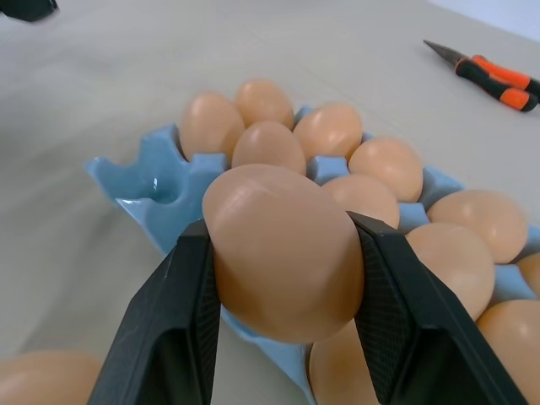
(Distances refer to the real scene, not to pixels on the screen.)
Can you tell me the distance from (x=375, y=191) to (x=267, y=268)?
0.09m

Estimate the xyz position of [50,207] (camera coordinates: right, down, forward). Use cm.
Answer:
(-12.8, 0.3, 19.7)

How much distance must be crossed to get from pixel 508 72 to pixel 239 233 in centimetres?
41.3

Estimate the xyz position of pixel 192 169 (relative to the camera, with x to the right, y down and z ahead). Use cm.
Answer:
(-4.1, -1.8, 18.6)

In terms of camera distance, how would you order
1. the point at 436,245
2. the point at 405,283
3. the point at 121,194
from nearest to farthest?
1. the point at 405,283
2. the point at 436,245
3. the point at 121,194

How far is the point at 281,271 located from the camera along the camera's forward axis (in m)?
0.07

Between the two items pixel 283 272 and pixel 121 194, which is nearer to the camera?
pixel 283 272

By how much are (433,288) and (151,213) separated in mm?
130

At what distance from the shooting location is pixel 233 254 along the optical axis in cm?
7.4

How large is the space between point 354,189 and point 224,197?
85mm

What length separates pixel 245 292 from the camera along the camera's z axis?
74 millimetres

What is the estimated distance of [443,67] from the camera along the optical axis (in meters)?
0.39

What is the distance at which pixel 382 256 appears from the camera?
0.07 meters

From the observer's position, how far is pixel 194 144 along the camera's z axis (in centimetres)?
19.9

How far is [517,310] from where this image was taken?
13.2 centimetres

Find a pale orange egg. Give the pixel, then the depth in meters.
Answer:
(282, 248), 0.073 meters

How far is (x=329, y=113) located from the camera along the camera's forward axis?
0.661 feet

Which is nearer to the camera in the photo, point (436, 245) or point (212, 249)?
point (212, 249)
